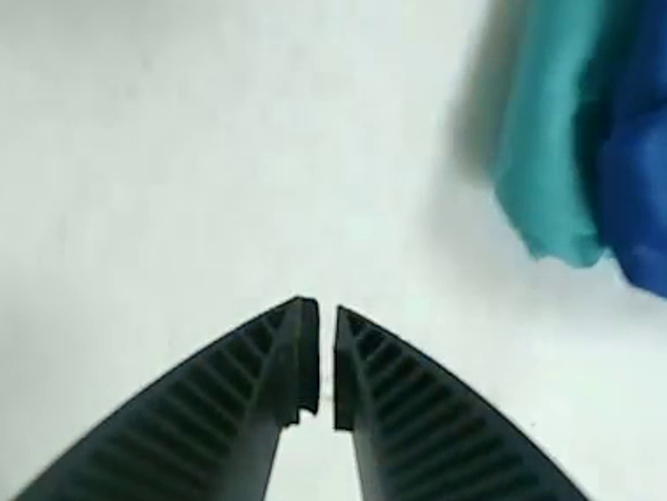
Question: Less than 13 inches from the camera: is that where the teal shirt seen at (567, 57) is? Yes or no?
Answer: yes

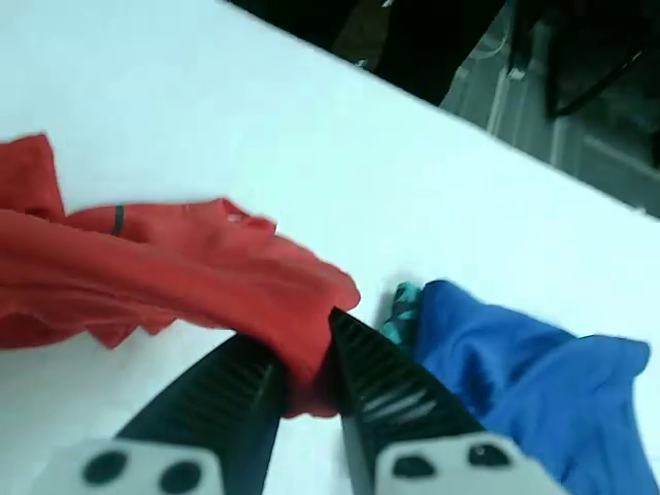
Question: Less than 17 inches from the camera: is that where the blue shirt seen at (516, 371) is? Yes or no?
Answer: yes

